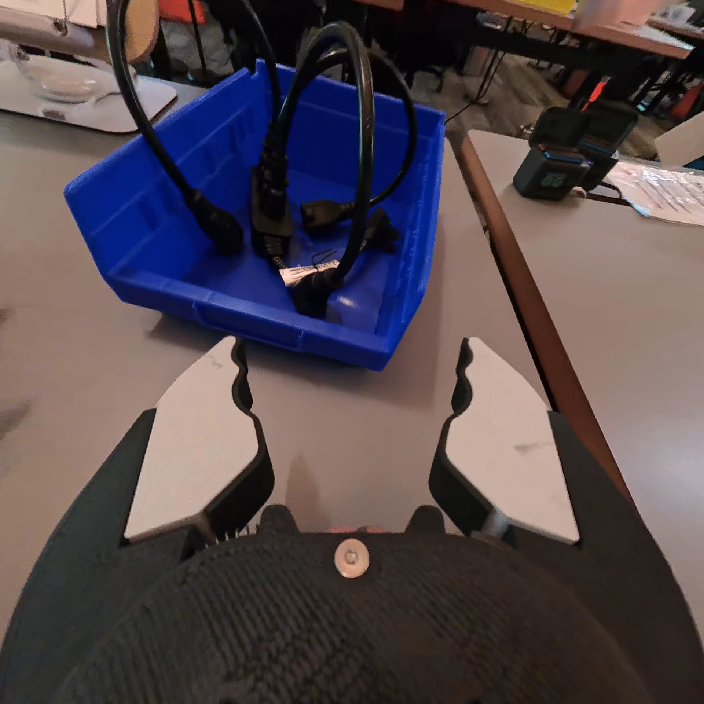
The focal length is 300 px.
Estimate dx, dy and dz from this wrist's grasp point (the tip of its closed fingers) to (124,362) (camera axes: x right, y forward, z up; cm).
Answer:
(-17.2, 7.8, -1.6)

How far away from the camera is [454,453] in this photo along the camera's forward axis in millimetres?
73

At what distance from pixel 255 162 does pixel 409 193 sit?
7.41 inches

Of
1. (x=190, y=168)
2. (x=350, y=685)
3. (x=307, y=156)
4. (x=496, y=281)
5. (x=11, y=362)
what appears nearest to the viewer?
(x=350, y=685)

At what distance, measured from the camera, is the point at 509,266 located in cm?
36.6

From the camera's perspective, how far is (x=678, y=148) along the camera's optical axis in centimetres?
209.5

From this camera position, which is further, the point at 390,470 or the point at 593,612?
the point at 390,470

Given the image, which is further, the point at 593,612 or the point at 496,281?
the point at 496,281

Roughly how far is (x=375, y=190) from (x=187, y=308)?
11.57 inches

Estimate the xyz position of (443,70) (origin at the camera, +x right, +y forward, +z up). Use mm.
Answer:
(893, 2893, 2757)

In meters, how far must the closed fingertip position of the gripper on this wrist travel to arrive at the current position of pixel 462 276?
0.245

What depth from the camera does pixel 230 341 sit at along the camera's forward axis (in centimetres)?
11.6

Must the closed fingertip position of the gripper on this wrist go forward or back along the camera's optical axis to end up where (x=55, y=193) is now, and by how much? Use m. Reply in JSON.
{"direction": "forward", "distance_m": 0.161}

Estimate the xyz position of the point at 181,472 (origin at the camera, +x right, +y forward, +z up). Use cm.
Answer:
(-3.9, 6.8, -2.8)

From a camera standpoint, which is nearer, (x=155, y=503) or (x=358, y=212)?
(x=155, y=503)

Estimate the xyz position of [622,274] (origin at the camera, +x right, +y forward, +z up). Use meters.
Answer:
(0.337, 0.368, 0.097)

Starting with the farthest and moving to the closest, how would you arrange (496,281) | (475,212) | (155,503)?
(475,212) > (496,281) > (155,503)

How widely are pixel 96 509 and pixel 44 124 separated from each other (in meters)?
0.543

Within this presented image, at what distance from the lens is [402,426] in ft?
0.759

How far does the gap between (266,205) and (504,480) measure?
30.1 centimetres

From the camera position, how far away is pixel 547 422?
81 mm

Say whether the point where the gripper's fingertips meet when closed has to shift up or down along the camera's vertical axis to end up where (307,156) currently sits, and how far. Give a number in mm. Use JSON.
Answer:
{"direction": "up", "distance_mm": 238}

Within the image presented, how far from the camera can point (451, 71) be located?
317.4cm

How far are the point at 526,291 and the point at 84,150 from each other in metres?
0.542

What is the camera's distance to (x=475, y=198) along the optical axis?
475 mm

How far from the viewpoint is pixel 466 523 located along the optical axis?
0.229 ft

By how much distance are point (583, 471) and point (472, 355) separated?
0.160 ft
